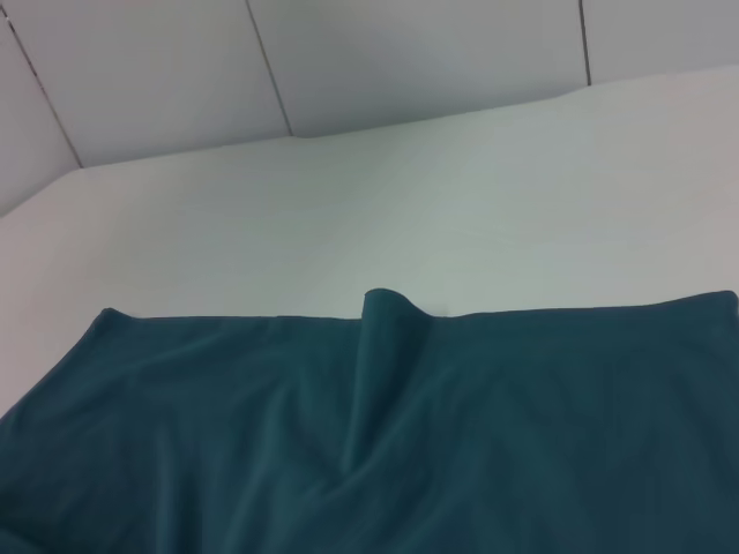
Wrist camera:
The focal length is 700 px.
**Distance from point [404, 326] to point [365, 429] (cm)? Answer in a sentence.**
The distance separating point [365, 429] and point [404, 326] is roughly 9.5 cm.

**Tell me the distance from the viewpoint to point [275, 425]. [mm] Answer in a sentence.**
The camera is separated from point [275, 425] by 438 mm.

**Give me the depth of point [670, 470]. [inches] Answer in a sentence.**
In this image, the depth of point [670, 470] is roughly 13.1 in.

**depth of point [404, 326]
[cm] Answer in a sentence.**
In this image, the depth of point [404, 326] is roughly 48.3 cm.

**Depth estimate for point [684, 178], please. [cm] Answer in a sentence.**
The distance between the lens and point [684, 178] is 57.5 cm.

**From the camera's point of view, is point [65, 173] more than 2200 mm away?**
no

